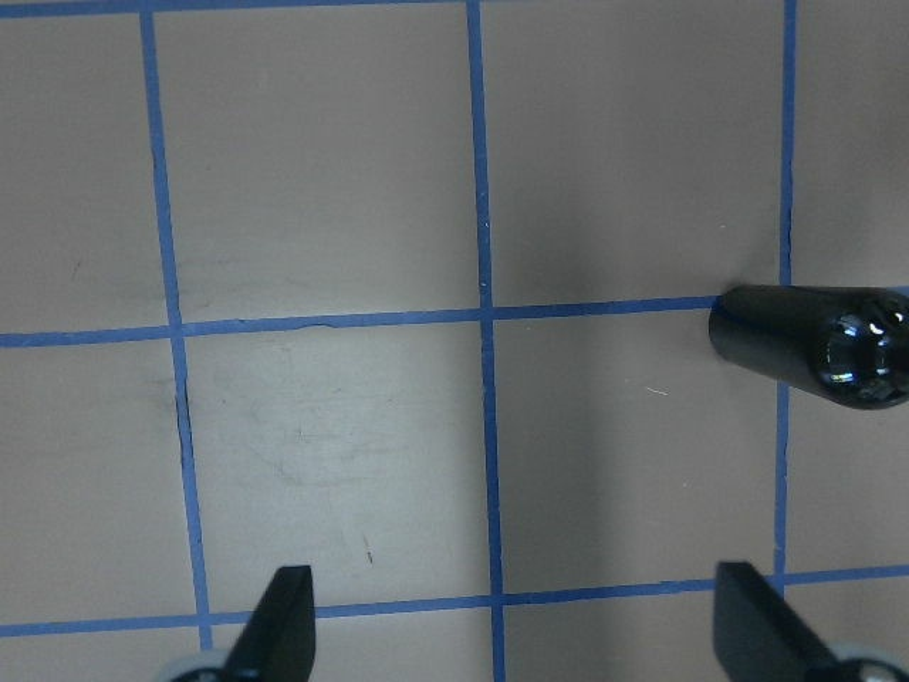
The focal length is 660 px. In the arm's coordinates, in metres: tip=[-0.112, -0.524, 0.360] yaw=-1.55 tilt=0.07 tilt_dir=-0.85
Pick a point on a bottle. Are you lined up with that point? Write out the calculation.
Bottle: at (831, 341)
Going straight down, the gripper lands at: (454, 383)
Gap right in the image ≈ 0.211 m
Gap up in the image ≈ 0.039 m
Image right, in the arm's axes = (cos(yaw), sin(yaw)) = (cos(-1.55), sin(-1.55)) = (0.021, -1.000)
Image up, in the arm's axes = (-sin(yaw), cos(yaw)) = (1.000, 0.021)
Move = gap right * image right + gap up * image up = 0.211 * (0.021, -1.000) + 0.039 * (1.000, 0.021) = (0.043, -0.210) m
Goal = tip + move = (-0.112, -0.524) + (0.043, -0.210) = (-0.069, -0.734) m
Distance to move = sqrt(0.043^2 + (-0.210)^2) = 0.214 m
Lined up (within 0.02 m)? 0.214 >= 0.02, so no
